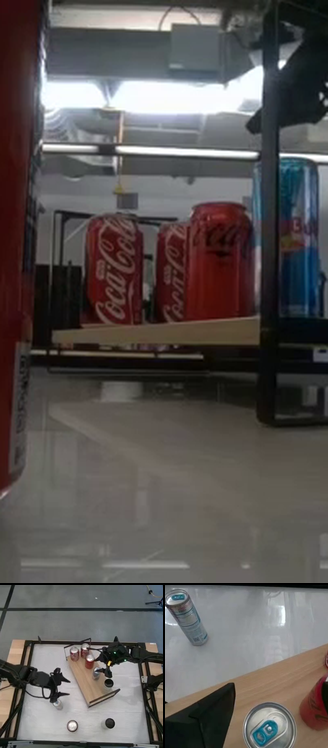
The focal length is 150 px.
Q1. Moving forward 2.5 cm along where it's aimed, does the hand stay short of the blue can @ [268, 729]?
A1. No

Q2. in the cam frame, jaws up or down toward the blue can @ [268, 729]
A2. Down

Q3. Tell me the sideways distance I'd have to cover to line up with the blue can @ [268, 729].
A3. Left by 0.6 cm

